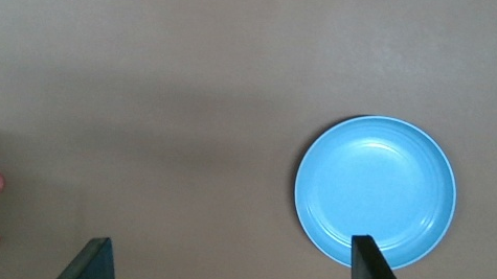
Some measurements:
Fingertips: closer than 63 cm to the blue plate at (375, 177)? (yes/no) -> yes
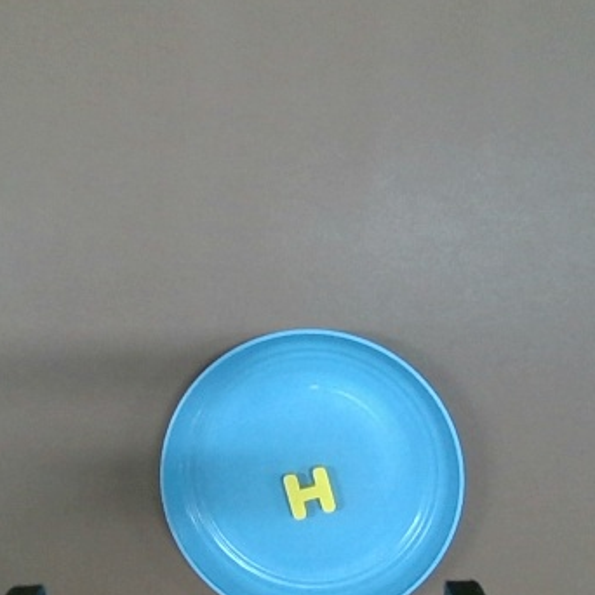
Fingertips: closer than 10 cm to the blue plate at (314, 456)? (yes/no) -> no
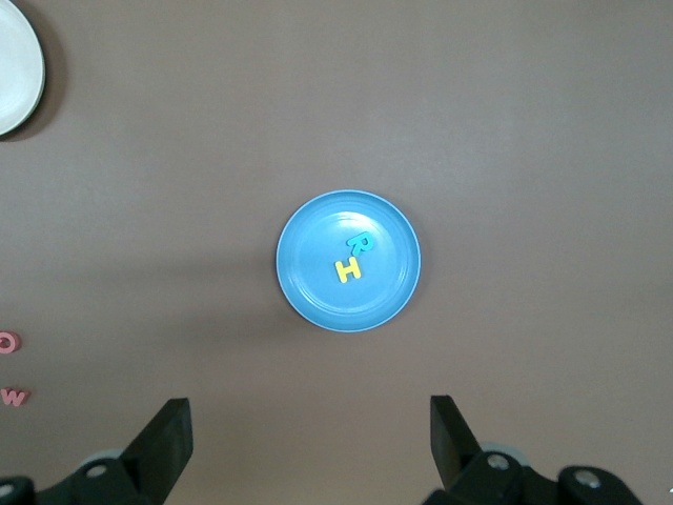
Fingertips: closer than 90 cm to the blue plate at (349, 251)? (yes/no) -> yes
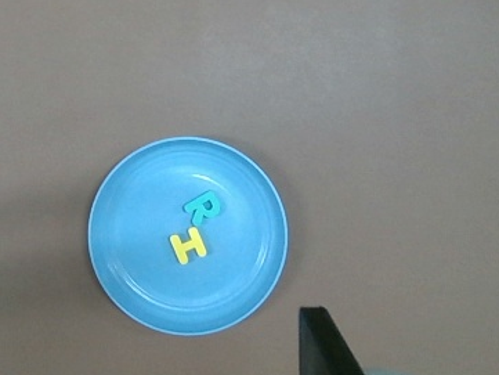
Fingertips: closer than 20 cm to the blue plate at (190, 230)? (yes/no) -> no
